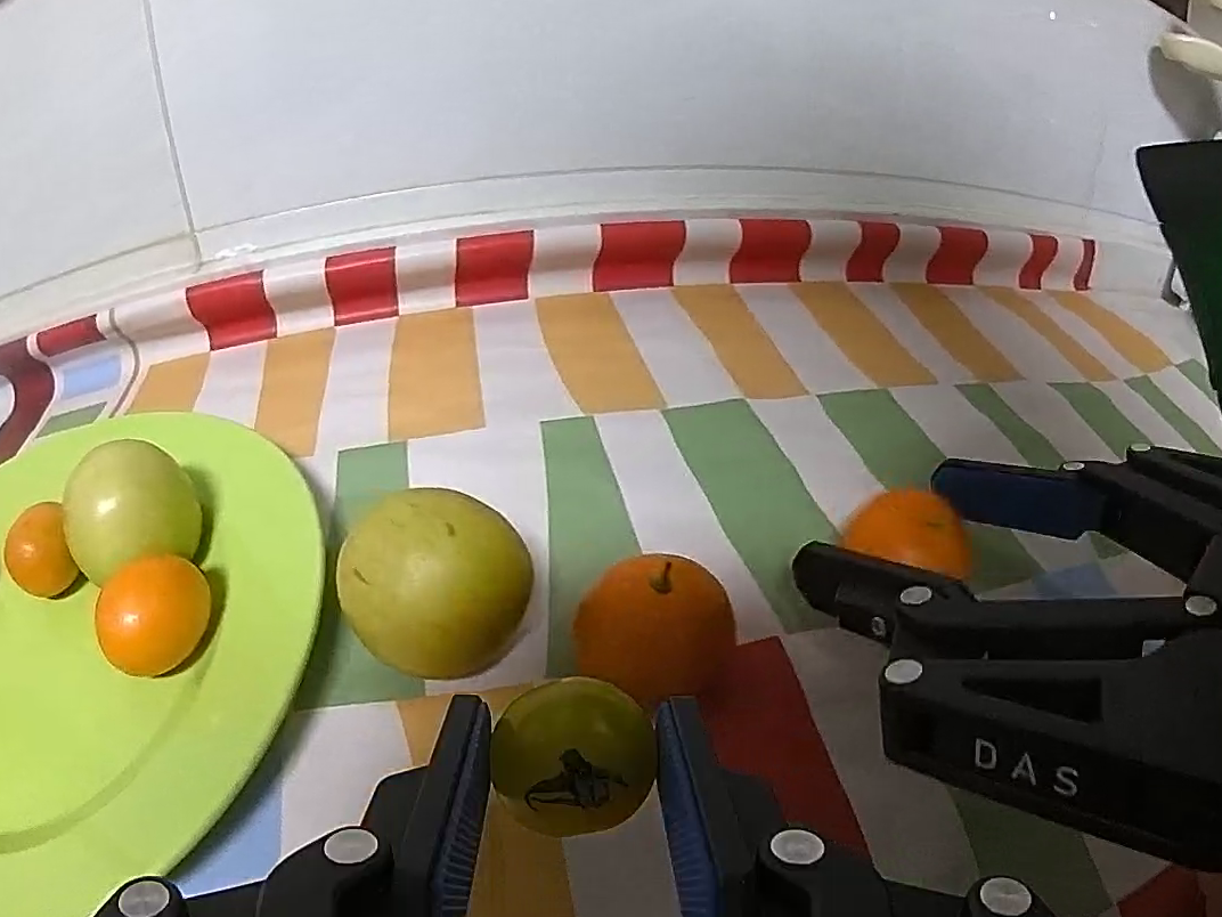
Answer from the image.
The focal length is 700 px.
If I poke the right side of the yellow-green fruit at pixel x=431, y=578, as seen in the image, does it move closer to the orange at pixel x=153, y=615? yes
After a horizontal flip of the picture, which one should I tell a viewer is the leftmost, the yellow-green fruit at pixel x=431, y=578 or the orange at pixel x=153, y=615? the yellow-green fruit
